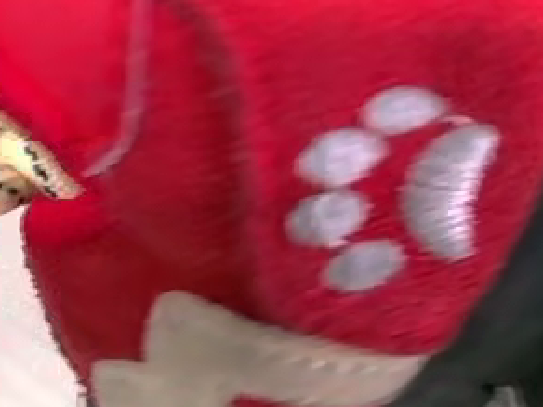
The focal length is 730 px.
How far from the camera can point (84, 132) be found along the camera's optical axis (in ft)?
0.20

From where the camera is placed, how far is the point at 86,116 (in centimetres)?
6.1

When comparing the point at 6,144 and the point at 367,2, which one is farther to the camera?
the point at 6,144

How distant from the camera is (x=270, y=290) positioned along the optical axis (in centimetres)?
6.3

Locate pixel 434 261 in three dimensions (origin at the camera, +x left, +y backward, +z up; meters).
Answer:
(-0.014, -0.064, -0.005)

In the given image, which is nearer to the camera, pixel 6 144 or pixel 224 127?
pixel 224 127

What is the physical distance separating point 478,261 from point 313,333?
16mm

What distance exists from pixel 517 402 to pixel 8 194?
6.7 centimetres

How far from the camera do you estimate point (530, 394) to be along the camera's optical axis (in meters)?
0.09

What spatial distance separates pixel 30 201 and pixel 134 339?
2.1 cm

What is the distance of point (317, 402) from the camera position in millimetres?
71

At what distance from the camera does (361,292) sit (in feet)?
0.21

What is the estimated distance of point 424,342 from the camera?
0.07 m

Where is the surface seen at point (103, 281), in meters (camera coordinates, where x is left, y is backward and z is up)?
(0.017, -0.070, -0.008)

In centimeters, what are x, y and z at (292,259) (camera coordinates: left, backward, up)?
(-0.2, -6.2, -0.5)

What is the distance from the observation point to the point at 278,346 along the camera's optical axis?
0.07 metres

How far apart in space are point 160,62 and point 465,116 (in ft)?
0.08

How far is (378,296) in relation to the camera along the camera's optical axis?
6.4 centimetres
